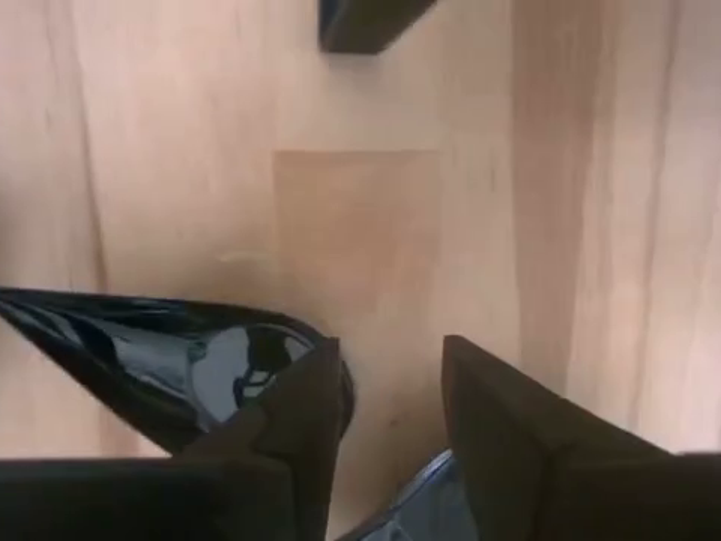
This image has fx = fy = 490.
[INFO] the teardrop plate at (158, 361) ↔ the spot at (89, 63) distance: 8 cm
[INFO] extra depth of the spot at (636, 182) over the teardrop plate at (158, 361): 4 cm
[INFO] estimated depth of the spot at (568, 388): 17 cm
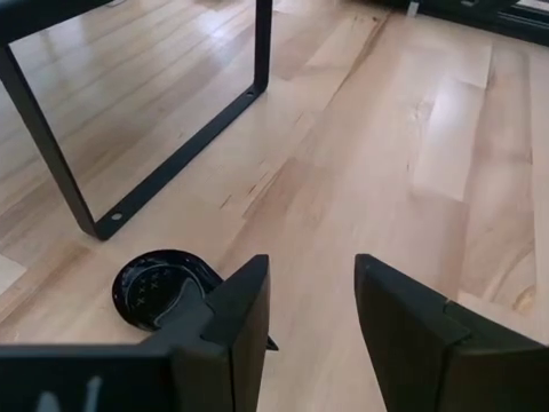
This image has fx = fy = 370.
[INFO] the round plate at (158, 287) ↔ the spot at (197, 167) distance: 11 cm
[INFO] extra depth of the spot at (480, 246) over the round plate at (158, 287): 5 cm
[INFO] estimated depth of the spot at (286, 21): 47 cm
